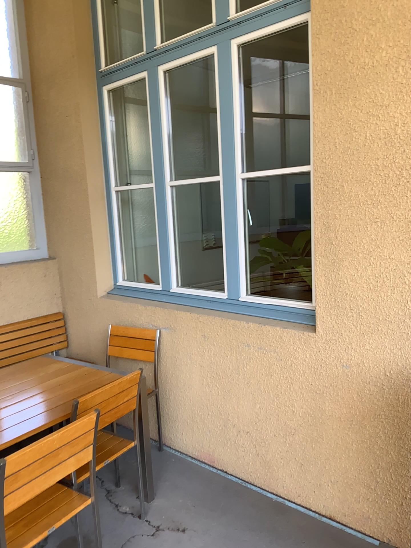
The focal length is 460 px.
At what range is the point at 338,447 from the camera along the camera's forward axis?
2297 mm

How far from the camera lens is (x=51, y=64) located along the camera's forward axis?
357cm

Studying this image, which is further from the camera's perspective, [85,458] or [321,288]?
[321,288]

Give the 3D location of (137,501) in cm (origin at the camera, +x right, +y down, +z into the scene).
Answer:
(-38, 131, 257)

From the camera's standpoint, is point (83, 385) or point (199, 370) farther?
point (199, 370)

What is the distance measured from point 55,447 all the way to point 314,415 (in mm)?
1310

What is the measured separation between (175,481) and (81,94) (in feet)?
9.05

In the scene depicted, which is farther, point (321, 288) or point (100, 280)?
point (100, 280)

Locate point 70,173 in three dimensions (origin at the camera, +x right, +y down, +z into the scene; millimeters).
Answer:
(-1046, -738, 3566)

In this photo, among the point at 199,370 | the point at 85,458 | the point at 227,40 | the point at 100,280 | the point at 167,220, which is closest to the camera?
the point at 85,458

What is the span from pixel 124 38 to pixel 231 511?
3171 mm

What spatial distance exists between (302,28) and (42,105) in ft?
7.47

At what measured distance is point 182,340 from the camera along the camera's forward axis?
298 cm

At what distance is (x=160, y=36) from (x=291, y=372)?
223 centimetres

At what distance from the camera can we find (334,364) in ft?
7.38

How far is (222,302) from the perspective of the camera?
9.26 ft

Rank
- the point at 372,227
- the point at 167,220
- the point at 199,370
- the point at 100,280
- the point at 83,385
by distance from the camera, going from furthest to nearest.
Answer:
the point at 100,280 > the point at 167,220 > the point at 199,370 > the point at 83,385 > the point at 372,227

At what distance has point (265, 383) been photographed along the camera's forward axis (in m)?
2.56

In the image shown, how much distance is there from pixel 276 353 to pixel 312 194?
2.84 feet

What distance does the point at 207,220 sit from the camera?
4590 millimetres

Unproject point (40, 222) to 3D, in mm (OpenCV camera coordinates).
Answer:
(-1377, -381, 3838)

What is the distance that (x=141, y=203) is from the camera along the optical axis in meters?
4.03

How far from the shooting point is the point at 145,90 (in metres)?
3.14
